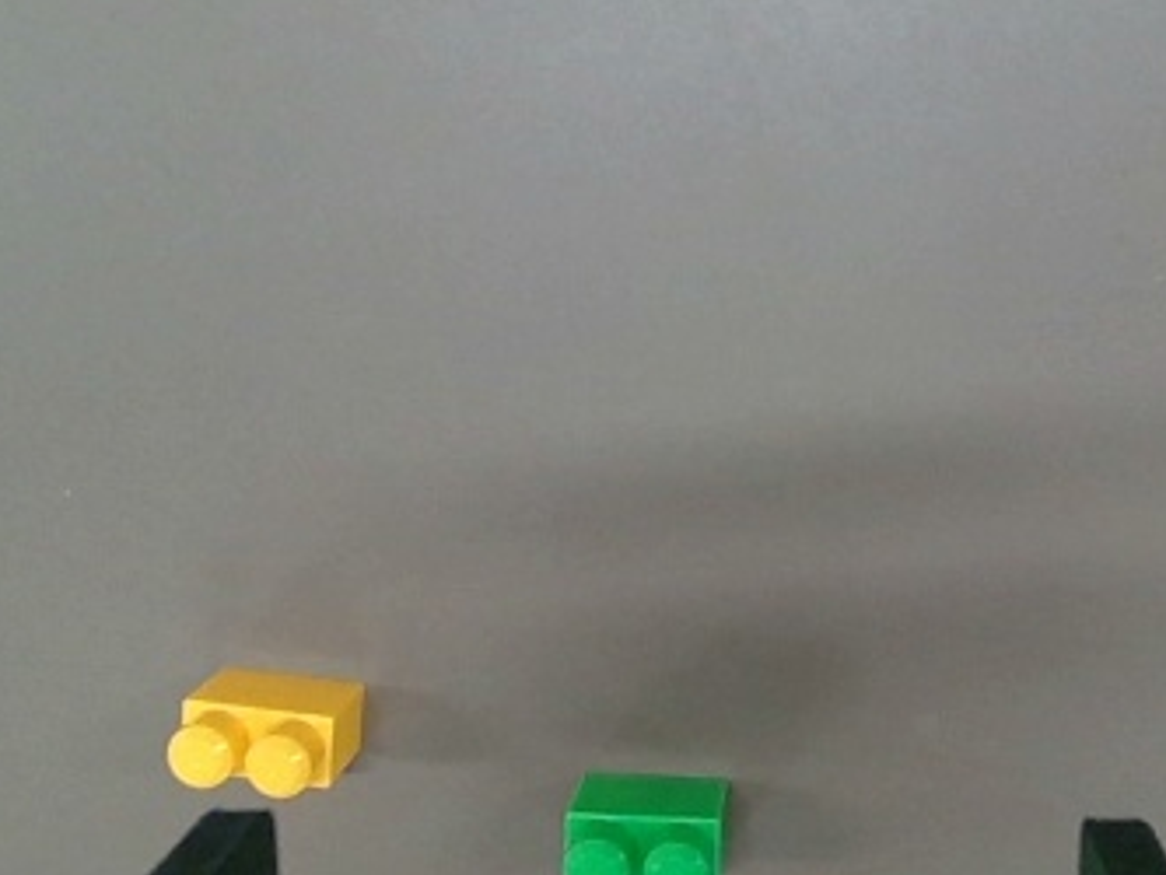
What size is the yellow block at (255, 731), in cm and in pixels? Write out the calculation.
Actual size ~ 7.0 cm
Opposite edges: (182, 723), (360, 743)
Size in pixels = sqrt((360 - 182)**2 + (743 - 723)**2) = 179 px
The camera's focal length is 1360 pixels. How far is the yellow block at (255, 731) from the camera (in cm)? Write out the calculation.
Distance from the camera = focal length * actual size / size in pixels = 1360 * 7.0 / 179 = 53.2 cm
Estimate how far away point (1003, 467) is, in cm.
55.8
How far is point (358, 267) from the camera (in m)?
0.56
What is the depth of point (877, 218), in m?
0.55
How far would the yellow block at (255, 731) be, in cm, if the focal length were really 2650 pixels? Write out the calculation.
Distance from the camera = focal length * actual size / size in pixels = 2650 * 7.0 / 179 = 103.6 cm
